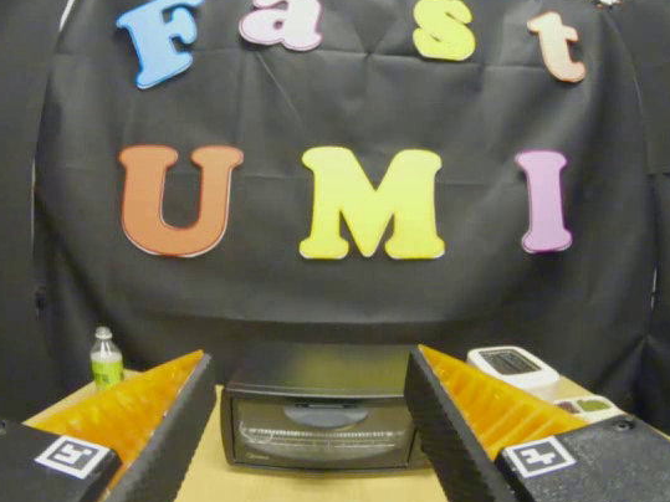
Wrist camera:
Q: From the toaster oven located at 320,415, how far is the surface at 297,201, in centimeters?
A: ~58.2 cm
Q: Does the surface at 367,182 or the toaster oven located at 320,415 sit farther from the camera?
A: the surface at 367,182
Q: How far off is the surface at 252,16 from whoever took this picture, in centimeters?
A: ~90.8 cm
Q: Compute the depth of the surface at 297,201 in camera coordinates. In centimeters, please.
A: ~92.6 cm
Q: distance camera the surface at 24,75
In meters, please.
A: ~0.682 m
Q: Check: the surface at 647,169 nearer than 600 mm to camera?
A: no
